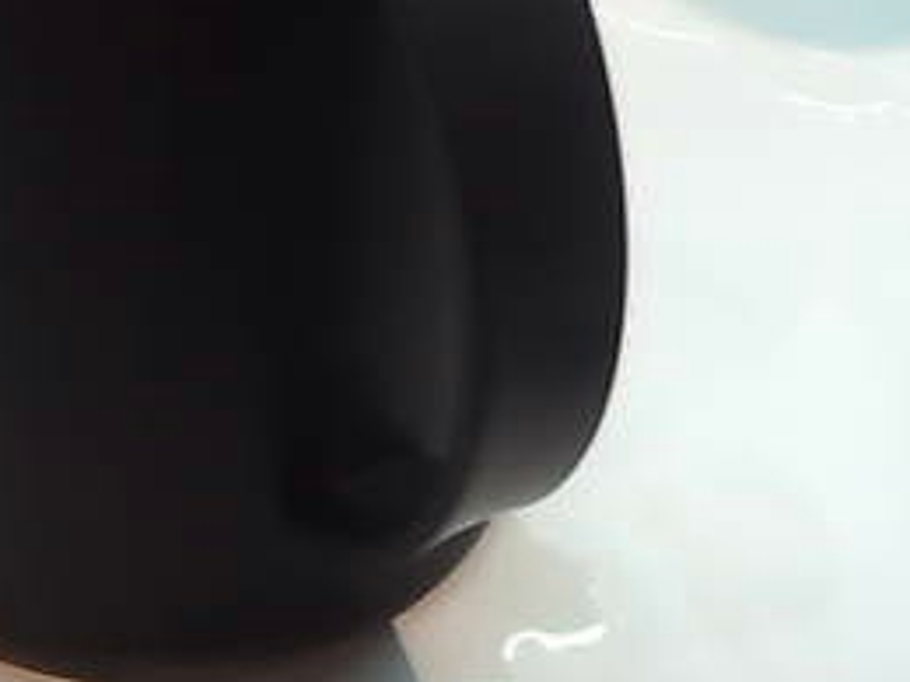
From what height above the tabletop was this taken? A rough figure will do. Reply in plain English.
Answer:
The lens's height over the tabletop is 9 inches.
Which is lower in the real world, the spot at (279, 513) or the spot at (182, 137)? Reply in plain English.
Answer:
Of the spot at (279, 513) and the spot at (182, 137), the spot at (279, 513) is lower.
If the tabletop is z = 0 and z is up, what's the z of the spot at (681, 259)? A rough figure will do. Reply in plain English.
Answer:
The spot at (681, 259) is 0 inches above the tabletop.
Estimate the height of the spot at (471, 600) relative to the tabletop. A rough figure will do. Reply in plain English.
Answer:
Relative to the tabletop, the height of the spot at (471, 600) is 0 inches.
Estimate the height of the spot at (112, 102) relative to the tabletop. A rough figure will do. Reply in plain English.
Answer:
The spot at (112, 102) is 4 inches above the tabletop.
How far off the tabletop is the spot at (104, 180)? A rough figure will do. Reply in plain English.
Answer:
Relative to the tabletop, the height of the spot at (104, 180) is 4 inches.
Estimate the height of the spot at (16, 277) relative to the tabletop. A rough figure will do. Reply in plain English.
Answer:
The spot at (16, 277) is 3 inches above the tabletop.
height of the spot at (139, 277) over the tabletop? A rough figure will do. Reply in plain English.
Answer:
Measured up from the tabletop, the spot at (139, 277) is at 3 inches.
